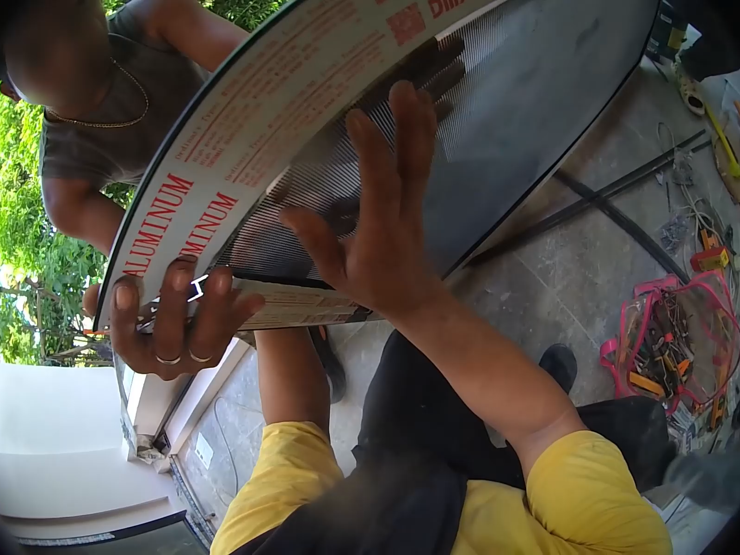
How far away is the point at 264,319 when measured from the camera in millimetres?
243

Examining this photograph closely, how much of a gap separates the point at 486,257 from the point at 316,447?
56.1 cm

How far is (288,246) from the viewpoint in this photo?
0.181 m

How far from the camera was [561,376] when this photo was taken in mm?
520

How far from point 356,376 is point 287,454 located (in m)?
0.529

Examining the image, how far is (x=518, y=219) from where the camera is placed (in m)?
0.617

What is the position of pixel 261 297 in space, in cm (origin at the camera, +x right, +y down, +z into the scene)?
(-7.1, 1.3, 17.6)

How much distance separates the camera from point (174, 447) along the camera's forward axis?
112.6 centimetres

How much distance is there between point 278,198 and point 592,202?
732 millimetres

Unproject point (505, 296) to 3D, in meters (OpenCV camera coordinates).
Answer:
(0.328, 0.045, 0.630)

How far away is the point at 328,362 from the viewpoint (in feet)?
2.488

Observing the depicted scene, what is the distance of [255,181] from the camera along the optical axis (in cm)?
12.8

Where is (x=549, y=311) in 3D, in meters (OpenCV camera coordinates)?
(0.428, 0.078, 0.575)

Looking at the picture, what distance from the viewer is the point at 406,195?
0.525ft

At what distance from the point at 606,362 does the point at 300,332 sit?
676 mm

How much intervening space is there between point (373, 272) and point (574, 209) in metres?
0.658

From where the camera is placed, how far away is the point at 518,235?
619 millimetres
